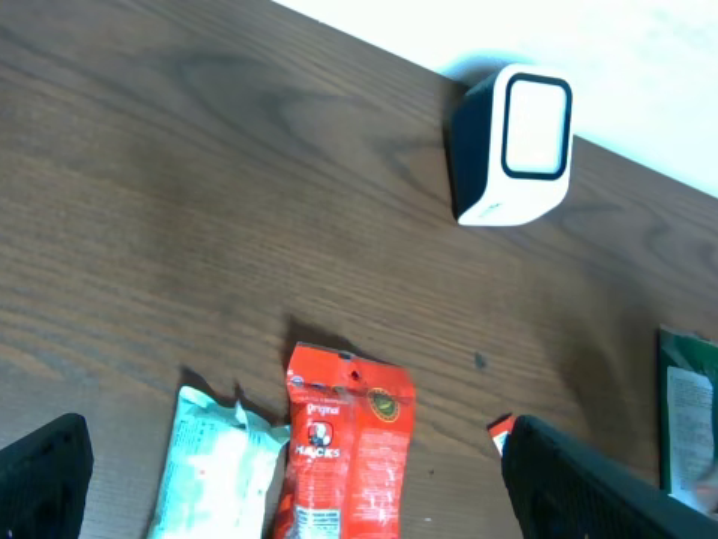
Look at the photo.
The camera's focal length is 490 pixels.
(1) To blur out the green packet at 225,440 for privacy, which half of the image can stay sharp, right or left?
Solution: right
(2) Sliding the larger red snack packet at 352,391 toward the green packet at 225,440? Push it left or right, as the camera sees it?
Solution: left
